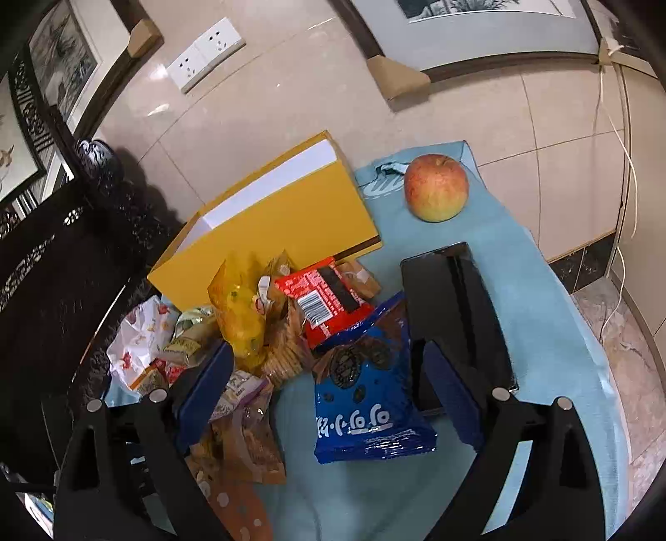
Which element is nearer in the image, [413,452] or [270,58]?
[413,452]

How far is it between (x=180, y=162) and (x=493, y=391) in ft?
2.15

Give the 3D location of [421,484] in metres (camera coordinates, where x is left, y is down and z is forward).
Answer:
(-0.057, 0.132, 0.112)

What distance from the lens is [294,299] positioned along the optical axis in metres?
0.23

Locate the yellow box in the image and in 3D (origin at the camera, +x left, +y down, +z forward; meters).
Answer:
[283,224], at (0.052, -0.053, 0.276)

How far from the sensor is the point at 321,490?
0.443 feet

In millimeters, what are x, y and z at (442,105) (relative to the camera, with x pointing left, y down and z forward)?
(-220, -330, 389)

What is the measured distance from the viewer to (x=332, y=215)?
0.895 ft

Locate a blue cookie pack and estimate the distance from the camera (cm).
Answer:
(362, 399), 13.7 cm

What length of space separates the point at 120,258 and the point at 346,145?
0.61 meters

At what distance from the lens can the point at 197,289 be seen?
331 millimetres

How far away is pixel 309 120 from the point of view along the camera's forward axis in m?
0.43

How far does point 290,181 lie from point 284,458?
44.2 cm

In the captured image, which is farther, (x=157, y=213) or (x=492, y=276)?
(x=157, y=213)

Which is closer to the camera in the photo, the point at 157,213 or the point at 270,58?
the point at 270,58

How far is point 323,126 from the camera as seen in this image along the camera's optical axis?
0.44 m

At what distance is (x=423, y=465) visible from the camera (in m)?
0.12

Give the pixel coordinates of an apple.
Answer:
(436,187)

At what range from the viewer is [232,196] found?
0.47 meters

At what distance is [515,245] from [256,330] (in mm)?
253
